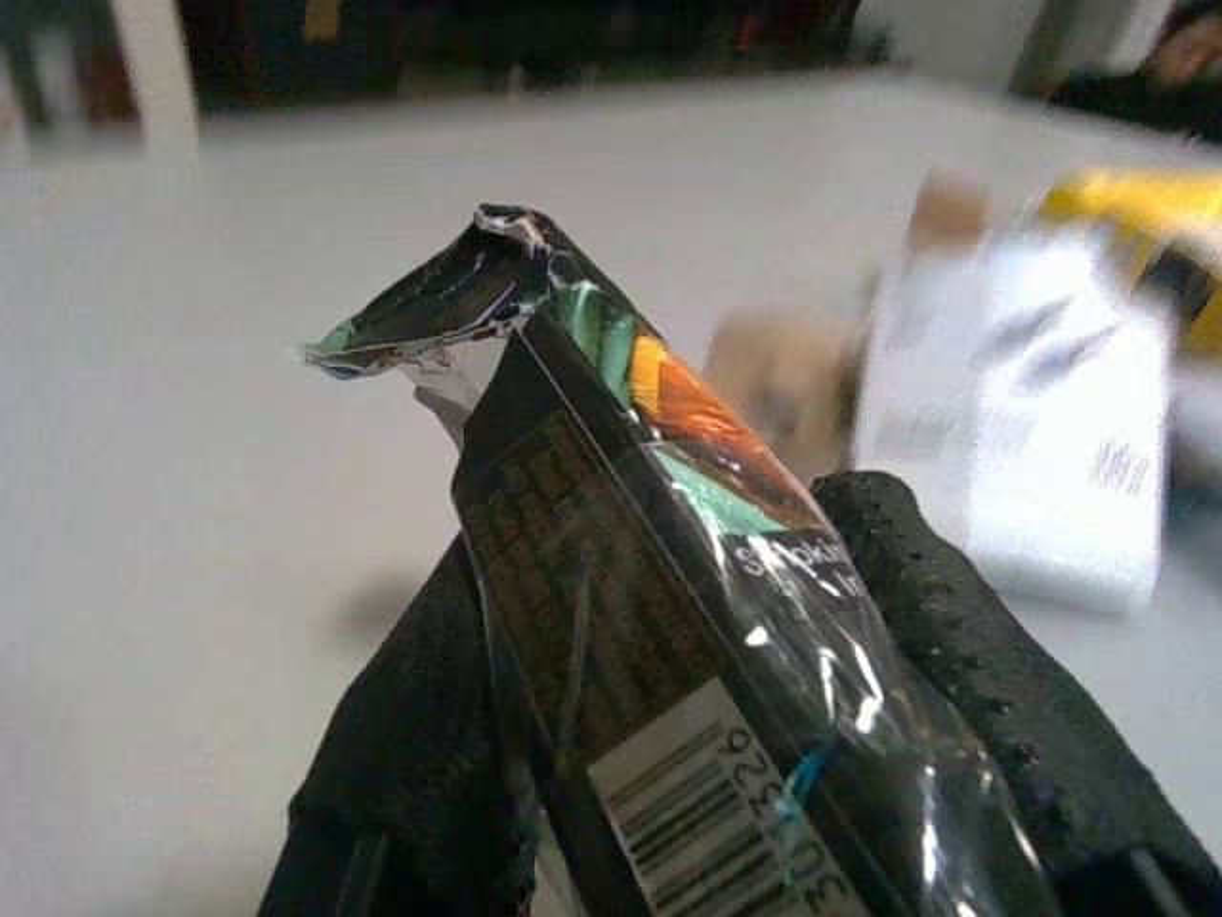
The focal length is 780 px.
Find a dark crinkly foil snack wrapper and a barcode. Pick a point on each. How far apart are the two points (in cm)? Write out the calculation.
Dark crinkly foil snack wrapper: at (728, 734), depth: about 5.6 cm
Barcode: at (690, 791), depth: about 5.7 cm
Offset across the image: about 0.5 cm
Depth offset = 5.7 - 5.6 = 0.1 cm
Distance = sqrt(offset across the image^2 + depth offset^2) = sqrt(0.5^2 + 0.1^2) = 0.5 cm
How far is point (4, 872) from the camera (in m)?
0.143
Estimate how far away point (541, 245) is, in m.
0.076
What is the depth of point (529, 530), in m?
0.066
